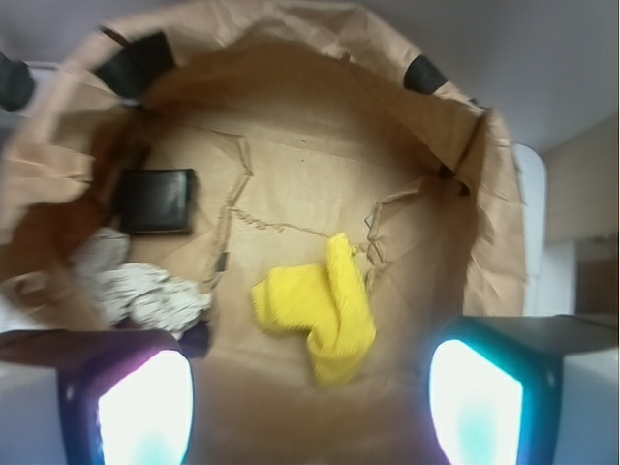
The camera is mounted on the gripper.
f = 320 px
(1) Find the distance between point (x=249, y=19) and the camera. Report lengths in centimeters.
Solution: 16.0 cm
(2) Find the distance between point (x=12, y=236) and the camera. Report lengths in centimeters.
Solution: 12.7 cm
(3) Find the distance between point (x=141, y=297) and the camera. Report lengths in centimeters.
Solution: 19.4 cm
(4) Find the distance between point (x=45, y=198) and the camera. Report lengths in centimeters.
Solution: 13.3 cm
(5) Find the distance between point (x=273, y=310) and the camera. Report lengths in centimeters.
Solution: 19.1 cm
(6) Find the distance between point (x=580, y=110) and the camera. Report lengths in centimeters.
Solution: 19.4 cm
